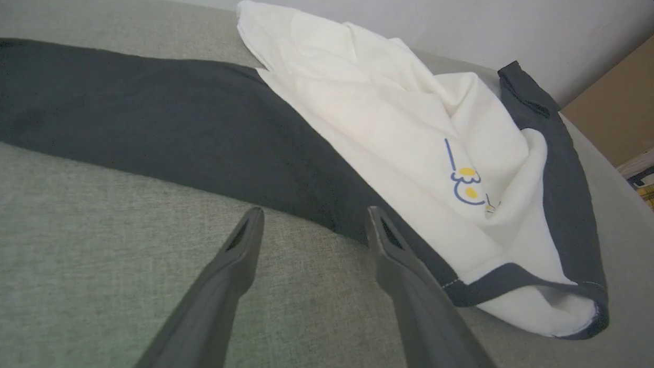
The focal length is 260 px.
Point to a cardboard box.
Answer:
(621,110)

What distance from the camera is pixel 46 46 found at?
157 millimetres

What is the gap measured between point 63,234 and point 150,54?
0.477ft

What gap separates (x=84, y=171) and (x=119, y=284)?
0.201ft

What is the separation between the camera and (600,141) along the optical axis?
77.5cm

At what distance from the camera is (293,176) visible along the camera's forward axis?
15.8cm

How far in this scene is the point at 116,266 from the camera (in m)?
0.109

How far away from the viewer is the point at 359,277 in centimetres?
14.5

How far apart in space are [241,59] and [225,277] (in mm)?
203

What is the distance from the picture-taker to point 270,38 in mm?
233

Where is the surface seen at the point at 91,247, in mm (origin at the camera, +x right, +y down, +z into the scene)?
(-102, 27, 109)

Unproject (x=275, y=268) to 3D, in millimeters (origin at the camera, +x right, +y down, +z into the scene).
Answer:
(-26, 42, 132)

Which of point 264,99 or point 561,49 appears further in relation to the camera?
point 561,49

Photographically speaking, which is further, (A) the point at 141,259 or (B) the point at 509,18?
(B) the point at 509,18

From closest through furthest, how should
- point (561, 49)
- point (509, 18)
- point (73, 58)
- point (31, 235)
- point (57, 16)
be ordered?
point (31, 235), point (73, 58), point (57, 16), point (509, 18), point (561, 49)

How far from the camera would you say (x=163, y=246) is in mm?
119

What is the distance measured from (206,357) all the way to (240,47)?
0.805 ft

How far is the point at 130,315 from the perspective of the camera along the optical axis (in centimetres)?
10.3
